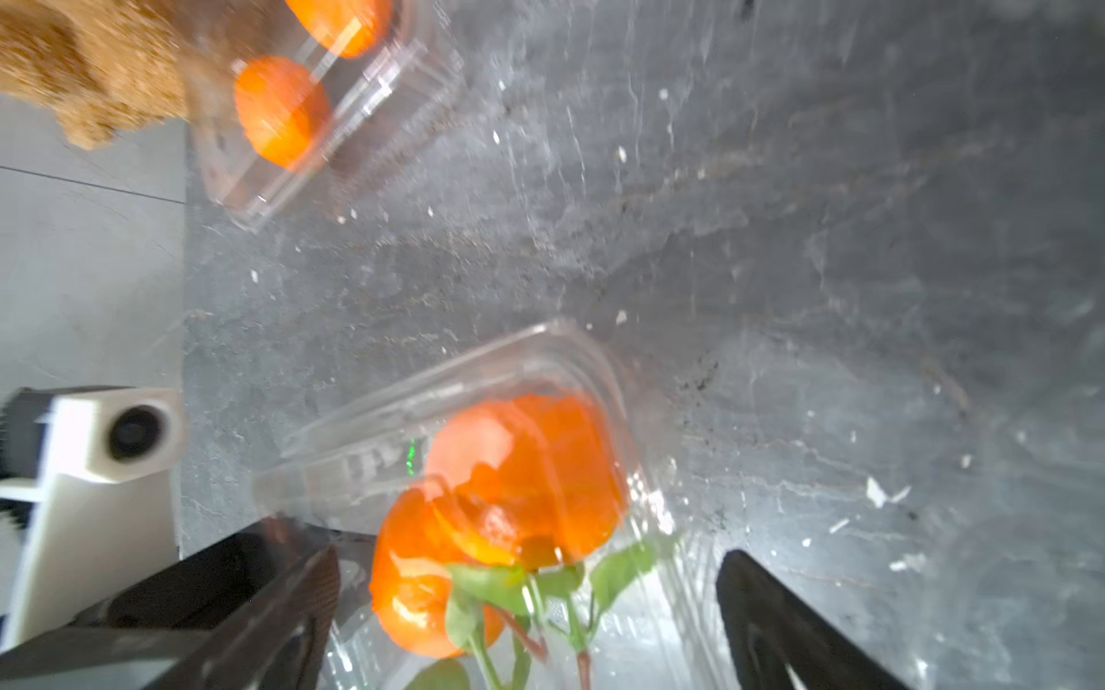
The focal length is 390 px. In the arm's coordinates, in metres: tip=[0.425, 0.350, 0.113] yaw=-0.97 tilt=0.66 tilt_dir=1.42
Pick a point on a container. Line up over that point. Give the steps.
Container: at (389, 89)
Spot straight below the gripper: (638, 456)
Error right in the picture ≈ -0.154 m
Error up in the picture ≈ 0.194 m
Picture right, in the arm's axes = (cos(yaw), sin(yaw)) = (cos(-0.97), sin(-0.97)) = (0.565, -0.825)
Picture up, in the arm's axes = (-sin(yaw), cos(yaw)) = (0.825, 0.565)
Move = error right × picture right + error up × picture up = -0.154 × (0.565, -0.825) + 0.194 × (0.825, 0.565) = (0.073, 0.237) m
Target = tip + move = (0.425, 0.350) + (0.073, 0.237) = (0.498, 0.587) m
Distance to move = √(0.073² + 0.237²) = 0.248 m
Lined up already (within 0.02 m)? 0.248 ≥ 0.02, so no
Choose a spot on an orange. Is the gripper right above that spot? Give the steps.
Orange: at (281, 104)
Spot straight below the gripper: (638, 456)
Error right in the picture ≈ -0.194 m
Error up in the picture ≈ 0.177 m
Picture right, in the arm's axes = (cos(yaw), sin(yaw)) = (cos(-0.97), sin(-0.97)) = (0.565, -0.825)
Picture up, in the arm's axes = (-sin(yaw), cos(yaw)) = (0.825, 0.565)
Move = error right × picture right + error up × picture up = -0.194 × (0.565, -0.825) + 0.177 × (0.825, 0.565) = (0.036, 0.260) m
Target = tip + move = (0.425, 0.350) + (0.036, 0.260) = (0.461, 0.610) m
Distance to move = √(0.036² + 0.260²) = 0.262 m
Lined up (within 0.02 m)? 0.262 ≥ 0.02, so no
